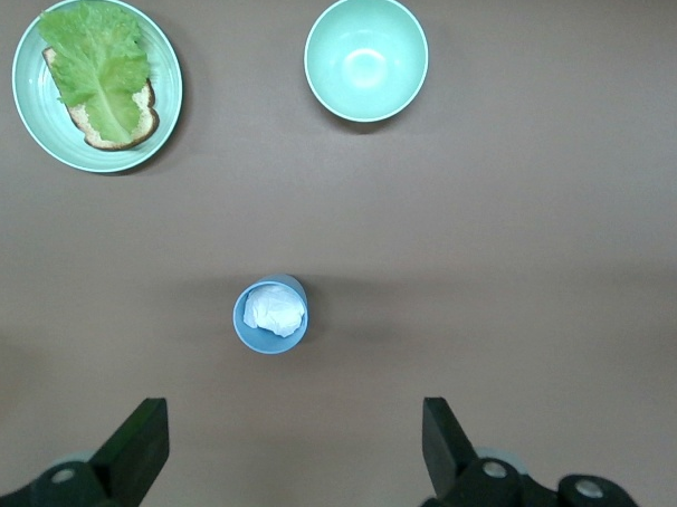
the blue cup at pixel x=261, y=340 sideways distance from gripper = 6.0 cm left
the blue cup at pixel x=261, y=340 approach-axis distance ahead of gripper = 31.6 cm
